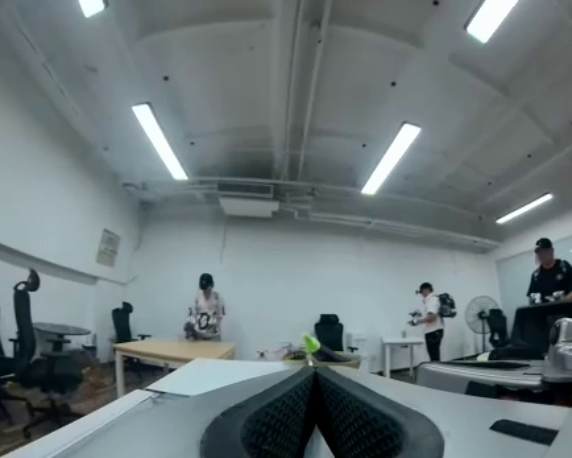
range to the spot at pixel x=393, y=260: 11.7 ft
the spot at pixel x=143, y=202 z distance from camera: 12.1 ft
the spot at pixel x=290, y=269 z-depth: 11.2 ft
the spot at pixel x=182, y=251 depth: 11.4 ft
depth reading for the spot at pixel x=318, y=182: 12.6 ft
